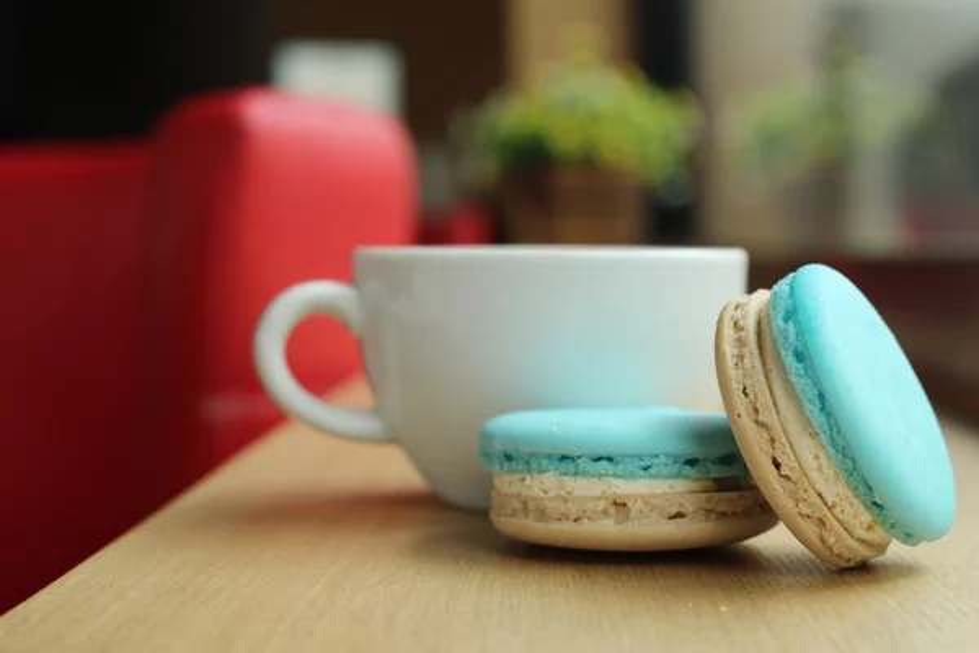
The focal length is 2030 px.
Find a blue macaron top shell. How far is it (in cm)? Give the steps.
Position in the image: (865, 402)
Edges: (797, 271), (937, 536)
Size in pixels = √((937 - 797)² + (536 - 271)²) = 300 px
Physical size ≈ 4.8 cm
Distance from the camera = focal length × physical size / size in pixels = 2030 × 4.8 / 300 = 32.5 cm
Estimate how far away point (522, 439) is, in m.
0.349
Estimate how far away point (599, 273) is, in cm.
37.7
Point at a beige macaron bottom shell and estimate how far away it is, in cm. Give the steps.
Position in the image: (627, 515)
Edges: (490, 511), (777, 521)
Size in pixels = √((777 - 490)² + (521 - 511)²) = 287 px
Physical size ≈ 4.8 cm
Distance from the camera = focal length × physical size / size in pixels = 2030 × 4.8 / 287 = 34.0 cm
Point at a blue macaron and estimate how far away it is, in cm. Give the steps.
Position in the image: (620, 479)
Edges: (483, 462), (764, 498)
Size in pixels = √((764 - 483)² + (498 - 462)²) = 283 px
Physical size ≈ 4.8 cm
Distance from the camera = focal length × physical size / size in pixels = 2030 × 4.8 / 283 = 34.4 cm
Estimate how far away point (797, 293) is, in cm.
33.1
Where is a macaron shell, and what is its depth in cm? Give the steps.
Position in the image: (637, 534)
Edges: (500, 531), (774, 524)
Size in pixels = √((774 - 500)² + (531 - 524)²) = 274 px
Physical size ≈ 4.6 cm
Distance from the camera = focal length × physical size / size in pixels = 2030 × 4.6 / 274 = 34.1 cm
